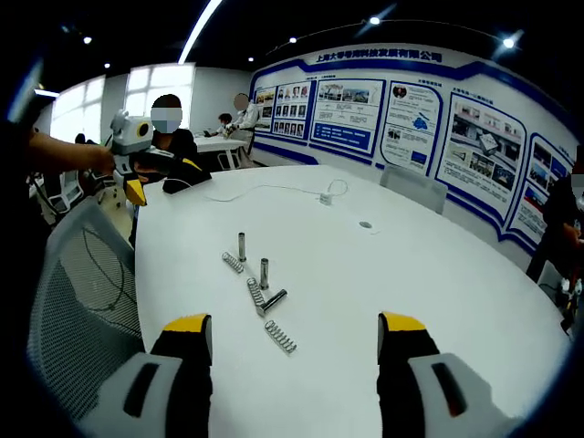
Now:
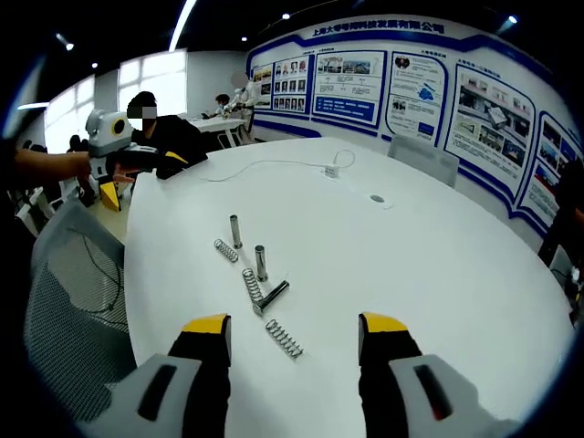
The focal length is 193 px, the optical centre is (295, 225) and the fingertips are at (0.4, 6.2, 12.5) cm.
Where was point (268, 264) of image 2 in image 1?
[270, 275]
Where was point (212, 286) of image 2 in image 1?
[219, 292]
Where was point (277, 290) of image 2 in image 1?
[276, 297]
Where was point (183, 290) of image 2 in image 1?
[193, 294]
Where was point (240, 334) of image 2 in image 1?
[242, 333]
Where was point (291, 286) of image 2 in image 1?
[288, 295]
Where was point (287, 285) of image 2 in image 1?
[285, 293]
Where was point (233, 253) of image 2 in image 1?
[239, 265]
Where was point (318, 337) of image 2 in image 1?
[313, 337]
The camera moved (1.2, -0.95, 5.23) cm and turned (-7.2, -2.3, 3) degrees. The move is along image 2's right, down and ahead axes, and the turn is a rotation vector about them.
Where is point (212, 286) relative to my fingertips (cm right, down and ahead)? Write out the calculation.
Same point in image 1: (219, 292)
Lens distortion: too large to triangulate
Depth by eye ≈ 24.1 cm
Right of the camera ≈ -11.6 cm
Down from the camera ≈ 8.5 cm
From the fingertips = (right, down, depth) - fingertips = (-11.6, 8.5, 24.1) - (0.4, 6.2, 12.5) = (-12.0, 2.3, 11.6) cm
Between the fingers? no
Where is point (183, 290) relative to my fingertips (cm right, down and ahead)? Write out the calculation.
Same point in image 1: (193, 294)
Lens distortion: too large to triangulate
Depth by eye ≈ 22.7 cm
Right of the camera ≈ -15.7 cm
Down from the camera ≈ 9.1 cm
From the fingertips = (right, down, depth) - fingertips = (-15.7, 9.1, 22.7) - (0.4, 6.2, 12.5) = (-16.1, 2.9, 10.2) cm
Between the fingers? no
